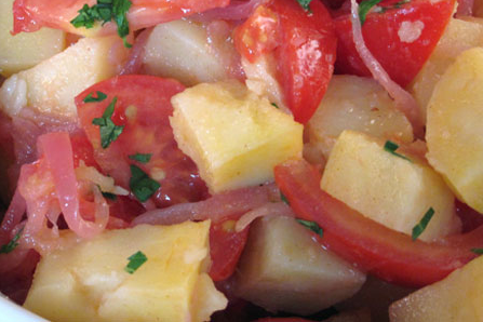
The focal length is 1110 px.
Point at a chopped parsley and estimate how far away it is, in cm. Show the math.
Position in the image: (106, 11)
Opposite edges: (70, 21), (132, 3)
Size in pixels = √((132 − 70)² + (21 − 3)²) = 65 px
Real size ≈ 1.5 cm
Distance from the camera = focal length × real size / size in pixels = 1110 × 1.5 / 65 = 25.6 cm
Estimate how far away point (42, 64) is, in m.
0.280
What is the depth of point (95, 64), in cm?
27.4
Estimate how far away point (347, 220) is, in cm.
24.1
